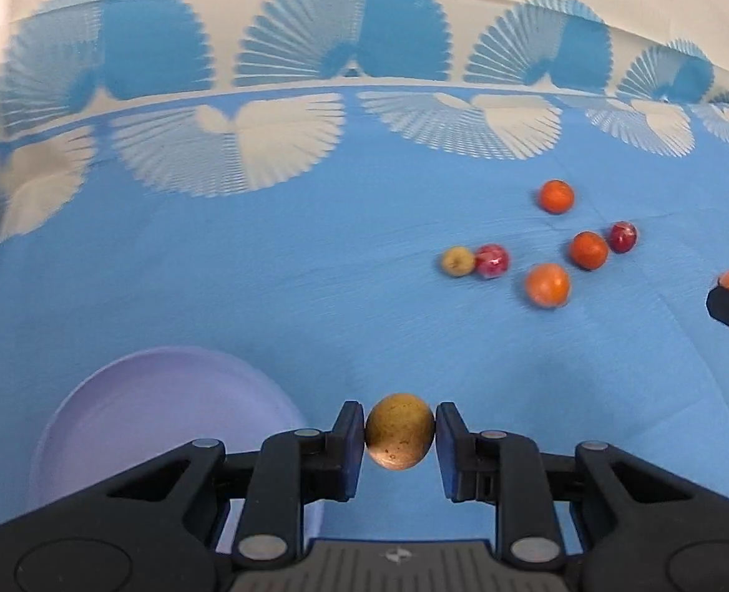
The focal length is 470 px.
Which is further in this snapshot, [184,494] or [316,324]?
[316,324]

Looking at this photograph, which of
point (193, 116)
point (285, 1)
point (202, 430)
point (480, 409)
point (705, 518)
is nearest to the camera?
point (705, 518)

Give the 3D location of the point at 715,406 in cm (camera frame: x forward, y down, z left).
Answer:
(31.9, 10.0, -31.2)

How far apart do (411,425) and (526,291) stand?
0.286 m

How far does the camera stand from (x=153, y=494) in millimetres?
81

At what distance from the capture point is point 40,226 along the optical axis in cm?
39.9

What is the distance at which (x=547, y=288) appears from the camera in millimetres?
364

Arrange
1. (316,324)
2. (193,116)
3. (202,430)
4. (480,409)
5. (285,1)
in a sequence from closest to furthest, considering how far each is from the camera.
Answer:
(202,430)
(480,409)
(316,324)
(285,1)
(193,116)

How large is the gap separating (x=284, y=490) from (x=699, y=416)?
390 mm

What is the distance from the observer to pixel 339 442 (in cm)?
10.6

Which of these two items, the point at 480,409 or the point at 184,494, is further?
the point at 480,409

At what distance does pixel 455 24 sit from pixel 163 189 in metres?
0.408

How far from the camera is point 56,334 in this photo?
0.329 meters

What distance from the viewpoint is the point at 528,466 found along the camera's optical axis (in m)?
0.085

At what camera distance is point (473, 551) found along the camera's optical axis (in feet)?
0.193

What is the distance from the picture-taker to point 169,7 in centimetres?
40.4

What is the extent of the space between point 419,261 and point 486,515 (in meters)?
0.219

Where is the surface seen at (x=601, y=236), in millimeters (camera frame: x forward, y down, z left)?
(437, -63, -245)

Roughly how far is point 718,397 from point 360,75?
536 millimetres

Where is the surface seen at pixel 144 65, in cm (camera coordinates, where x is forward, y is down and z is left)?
(43.5, -25.8, 25.3)

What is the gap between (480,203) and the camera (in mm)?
453

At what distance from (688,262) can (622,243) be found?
98 millimetres

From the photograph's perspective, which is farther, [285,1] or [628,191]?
[628,191]
